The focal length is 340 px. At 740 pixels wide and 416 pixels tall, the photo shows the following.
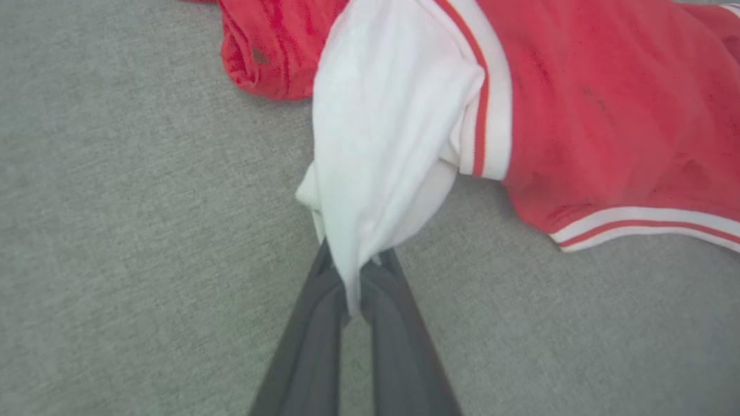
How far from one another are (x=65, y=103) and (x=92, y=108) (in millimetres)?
13

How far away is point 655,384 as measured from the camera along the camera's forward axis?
0.546 feet

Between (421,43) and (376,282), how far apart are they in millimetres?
78

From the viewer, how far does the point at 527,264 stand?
0.163 meters

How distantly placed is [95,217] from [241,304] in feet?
0.233

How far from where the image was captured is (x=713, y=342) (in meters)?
0.178

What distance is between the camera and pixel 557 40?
4.97 inches

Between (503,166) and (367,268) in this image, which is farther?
(503,166)

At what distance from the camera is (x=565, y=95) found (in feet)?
0.407

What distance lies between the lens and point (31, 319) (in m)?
0.126

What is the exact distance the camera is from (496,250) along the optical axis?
161 mm

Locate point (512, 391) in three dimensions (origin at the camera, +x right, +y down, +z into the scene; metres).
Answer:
(0.063, 0.082, 0.152)

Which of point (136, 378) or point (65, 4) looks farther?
point (65, 4)

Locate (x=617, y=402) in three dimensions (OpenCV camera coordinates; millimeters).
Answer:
(119, 94, 161)

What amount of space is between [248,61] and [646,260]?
219mm

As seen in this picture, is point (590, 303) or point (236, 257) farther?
point (590, 303)

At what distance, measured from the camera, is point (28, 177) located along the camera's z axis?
0.138 meters
